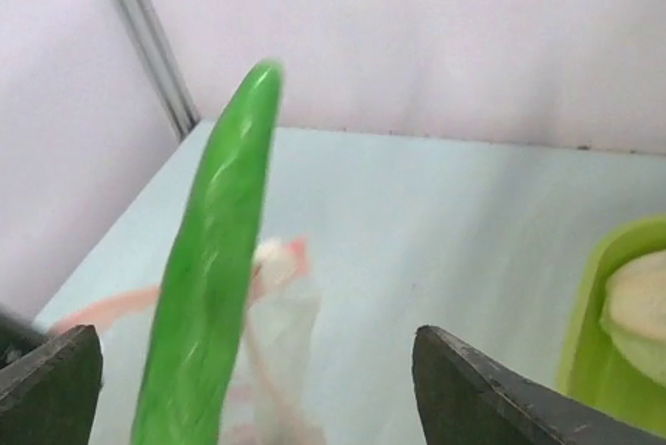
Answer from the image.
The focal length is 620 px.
Measured along the approach axis, the fingertips are short of the pepper at (197, 355) by 2.4 cm.
Relative to my fingers, the pepper at (197, 355) is on my left.
